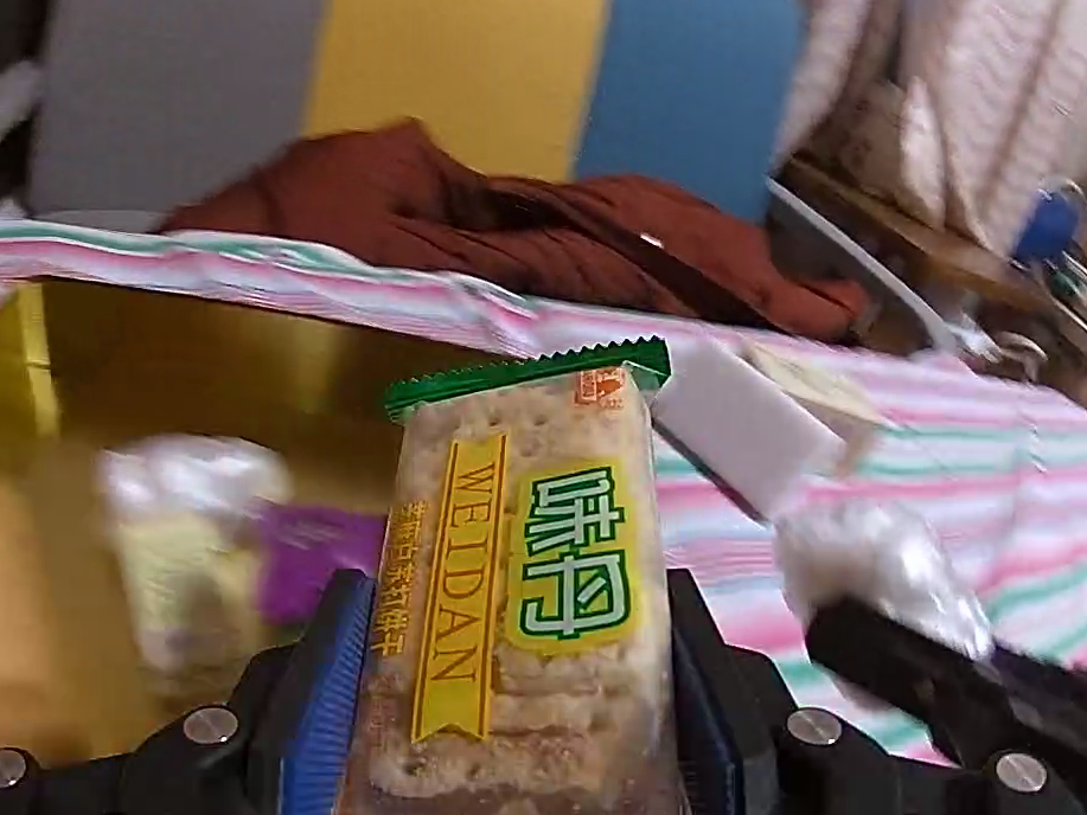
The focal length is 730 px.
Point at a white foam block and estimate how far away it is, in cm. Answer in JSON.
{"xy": [718, 405], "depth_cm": 38.2}
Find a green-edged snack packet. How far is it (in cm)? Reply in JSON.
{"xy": [509, 785], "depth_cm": 8.6}
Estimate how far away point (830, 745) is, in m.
0.071
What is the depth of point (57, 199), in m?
0.813
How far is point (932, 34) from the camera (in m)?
1.135
